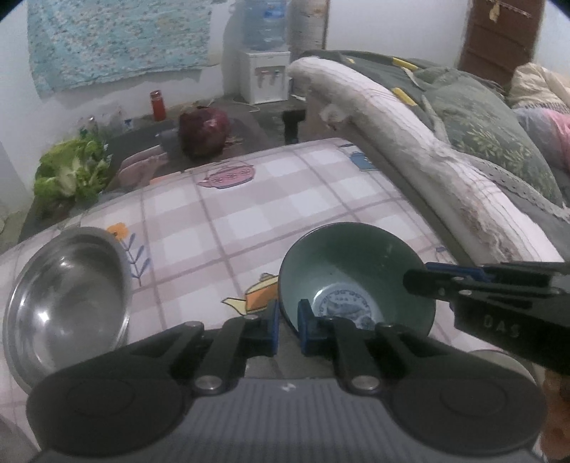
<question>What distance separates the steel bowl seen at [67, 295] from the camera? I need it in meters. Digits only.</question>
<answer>0.189</answer>
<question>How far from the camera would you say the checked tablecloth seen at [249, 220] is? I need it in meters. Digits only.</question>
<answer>0.282</answer>
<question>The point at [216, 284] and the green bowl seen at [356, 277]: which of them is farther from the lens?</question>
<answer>point at [216, 284]</answer>
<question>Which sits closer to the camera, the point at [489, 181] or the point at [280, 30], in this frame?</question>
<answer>point at [489, 181]</answer>
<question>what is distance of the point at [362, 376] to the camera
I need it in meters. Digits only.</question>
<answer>0.061</answer>
